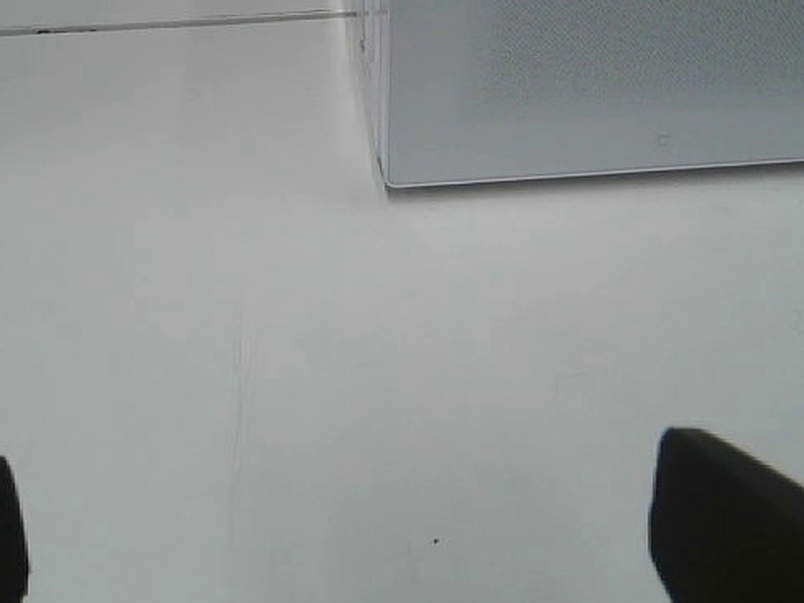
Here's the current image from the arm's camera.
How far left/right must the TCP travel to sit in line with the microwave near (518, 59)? Right by 10.5 cm.
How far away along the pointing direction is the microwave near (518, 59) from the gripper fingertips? 37.5 cm.
